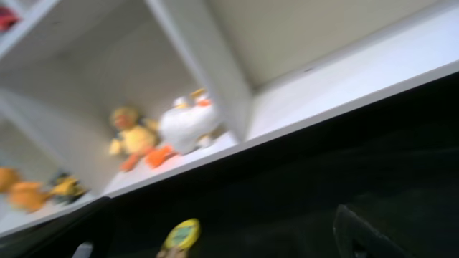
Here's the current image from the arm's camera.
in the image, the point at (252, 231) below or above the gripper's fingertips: Below.
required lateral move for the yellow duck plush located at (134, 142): Left.
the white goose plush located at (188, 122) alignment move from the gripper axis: Left 7 cm, down 9 cm.
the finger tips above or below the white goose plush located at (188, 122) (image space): Below.
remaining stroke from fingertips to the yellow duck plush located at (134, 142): 34 cm.
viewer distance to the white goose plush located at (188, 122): 36 cm.
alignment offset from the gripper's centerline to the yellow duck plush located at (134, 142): Left 20 cm, down 18 cm.
